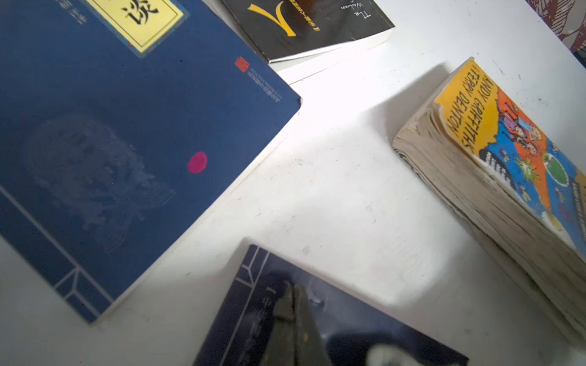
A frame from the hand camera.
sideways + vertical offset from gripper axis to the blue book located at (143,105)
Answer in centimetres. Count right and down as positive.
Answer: [-7.4, -7.3]
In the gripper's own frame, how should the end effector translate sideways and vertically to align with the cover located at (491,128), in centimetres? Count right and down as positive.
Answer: [+13.1, -5.6]
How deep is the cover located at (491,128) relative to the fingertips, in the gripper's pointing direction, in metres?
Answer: 0.071
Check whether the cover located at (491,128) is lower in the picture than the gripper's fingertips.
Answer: no
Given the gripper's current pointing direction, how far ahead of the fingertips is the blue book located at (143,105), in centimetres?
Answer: 4.5
